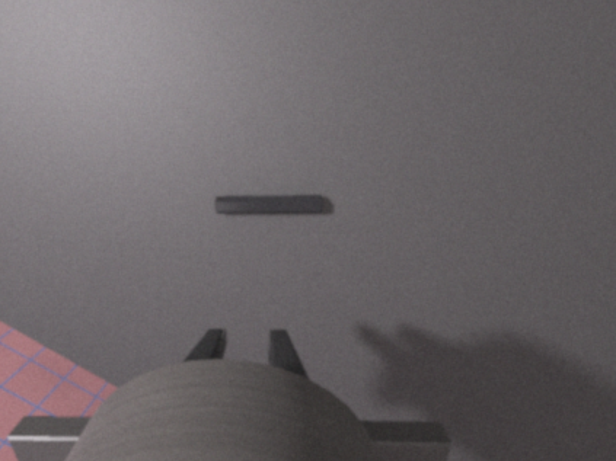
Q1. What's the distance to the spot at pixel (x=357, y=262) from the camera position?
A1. Looks like 0.183 m.

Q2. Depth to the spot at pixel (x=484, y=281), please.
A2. Estimated at 0.187 m.

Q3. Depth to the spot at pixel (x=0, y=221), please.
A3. Somewhere near 0.175 m.

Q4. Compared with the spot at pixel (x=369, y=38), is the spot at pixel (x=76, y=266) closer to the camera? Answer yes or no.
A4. No

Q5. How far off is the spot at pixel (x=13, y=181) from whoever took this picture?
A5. Estimated at 0.168 m.

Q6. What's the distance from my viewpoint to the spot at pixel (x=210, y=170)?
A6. Close to 0.168 m.

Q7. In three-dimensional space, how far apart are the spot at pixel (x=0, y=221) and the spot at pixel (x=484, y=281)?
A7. Close to 0.263 m.

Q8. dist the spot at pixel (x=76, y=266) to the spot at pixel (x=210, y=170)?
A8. Looks like 0.100 m.

